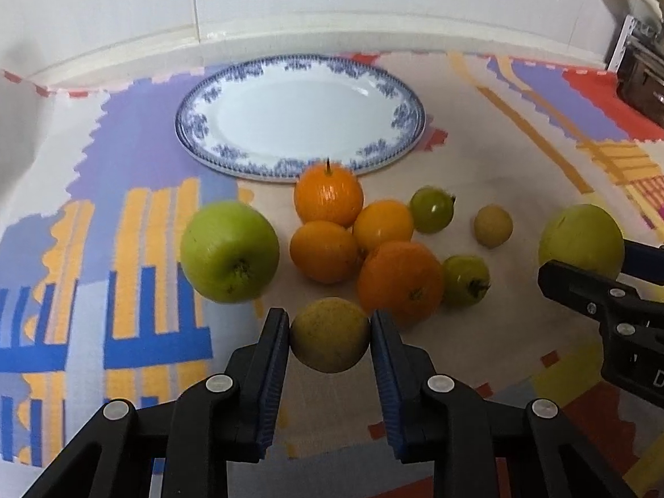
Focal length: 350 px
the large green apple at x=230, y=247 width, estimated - 1.8 inches.
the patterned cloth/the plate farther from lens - The plate.
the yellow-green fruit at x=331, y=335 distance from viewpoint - 4.2 inches.
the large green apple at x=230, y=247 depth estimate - 5.8 inches.
